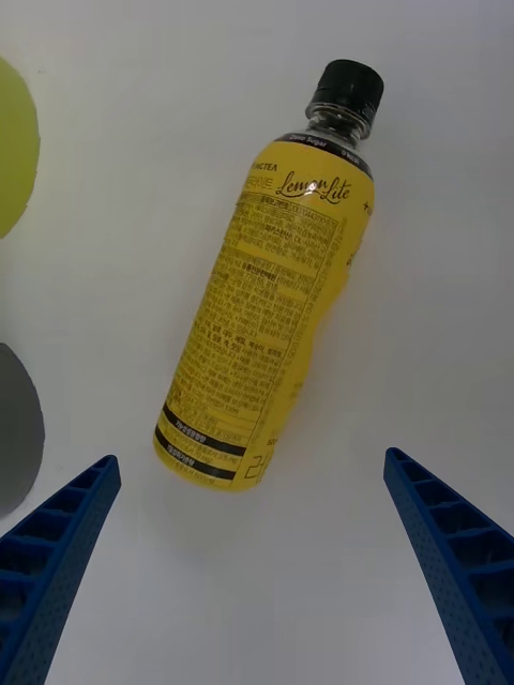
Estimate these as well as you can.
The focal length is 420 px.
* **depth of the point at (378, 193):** 22.4 centimeters.
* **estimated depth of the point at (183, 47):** 25.6 centimeters.
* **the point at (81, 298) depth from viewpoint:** 29.0 centimeters.
